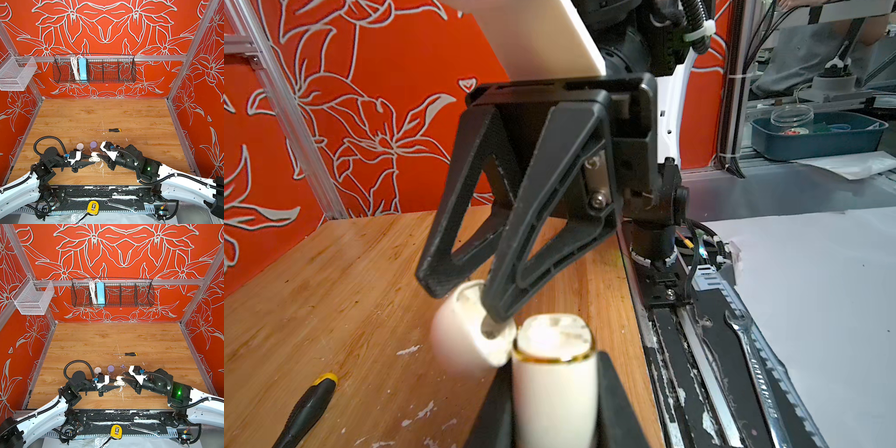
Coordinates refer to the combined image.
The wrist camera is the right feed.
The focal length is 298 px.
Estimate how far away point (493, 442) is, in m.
0.063
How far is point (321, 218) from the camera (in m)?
0.788
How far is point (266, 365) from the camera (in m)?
0.393
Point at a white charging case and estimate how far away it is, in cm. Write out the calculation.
Pixel: (553, 414)
Endpoints: (514, 395), (598, 392)
Span in the image = √((598 − 514)² + (395 − 392)²) = 84 px
Actual span ≈ 2.0 cm
Depth = focal length × actual span ÷ span in the image = 298 × 2.0 ÷ 84 = 7.1 cm
